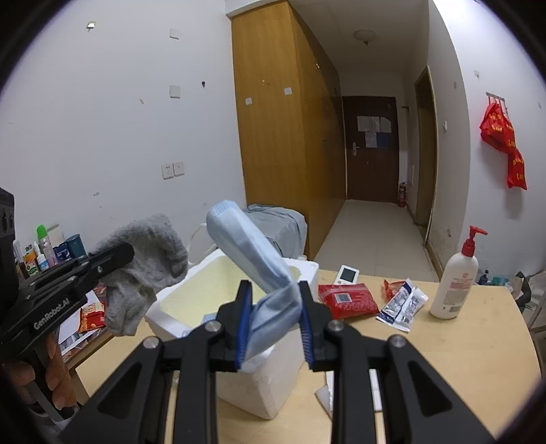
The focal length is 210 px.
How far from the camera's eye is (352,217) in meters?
3.04

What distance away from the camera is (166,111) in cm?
99.6

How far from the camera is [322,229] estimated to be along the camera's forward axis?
2.23 m

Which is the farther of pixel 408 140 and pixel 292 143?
pixel 408 140

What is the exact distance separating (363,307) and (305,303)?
12.41 inches

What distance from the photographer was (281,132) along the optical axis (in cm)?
152.8

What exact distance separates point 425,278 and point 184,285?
1.94m

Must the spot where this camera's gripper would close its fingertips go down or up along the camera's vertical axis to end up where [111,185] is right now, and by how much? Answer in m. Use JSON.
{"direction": "up", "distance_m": 0.274}

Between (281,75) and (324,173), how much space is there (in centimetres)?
111.3

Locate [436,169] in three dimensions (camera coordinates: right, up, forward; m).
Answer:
(1.717, 0.661, 1.634)

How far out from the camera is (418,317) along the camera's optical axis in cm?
32.8

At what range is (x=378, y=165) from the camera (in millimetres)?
3416

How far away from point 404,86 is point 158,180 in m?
3.92

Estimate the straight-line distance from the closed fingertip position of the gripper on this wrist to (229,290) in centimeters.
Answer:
24.4

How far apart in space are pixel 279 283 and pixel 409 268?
2.04 meters

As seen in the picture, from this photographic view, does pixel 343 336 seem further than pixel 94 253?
No

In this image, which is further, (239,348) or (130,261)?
(130,261)

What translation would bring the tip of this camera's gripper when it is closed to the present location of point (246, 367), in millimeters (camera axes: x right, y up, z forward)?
(-23, -72, 13)

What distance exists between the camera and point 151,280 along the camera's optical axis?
165 millimetres

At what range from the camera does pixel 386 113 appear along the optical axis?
2.95 m

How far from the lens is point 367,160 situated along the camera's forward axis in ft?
11.37

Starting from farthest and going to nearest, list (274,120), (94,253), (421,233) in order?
(421,233)
(274,120)
(94,253)

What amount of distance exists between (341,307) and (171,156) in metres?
1.24

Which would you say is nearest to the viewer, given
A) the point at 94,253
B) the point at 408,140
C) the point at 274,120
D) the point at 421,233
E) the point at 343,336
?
the point at 343,336

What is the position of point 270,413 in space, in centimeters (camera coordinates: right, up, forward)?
(-0.4, -21.9, 18.4)

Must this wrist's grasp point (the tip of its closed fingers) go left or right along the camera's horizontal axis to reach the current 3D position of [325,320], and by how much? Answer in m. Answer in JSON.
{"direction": "right", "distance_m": 0.022}

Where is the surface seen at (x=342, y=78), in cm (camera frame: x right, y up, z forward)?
(130.3, 291.3, 301.2)
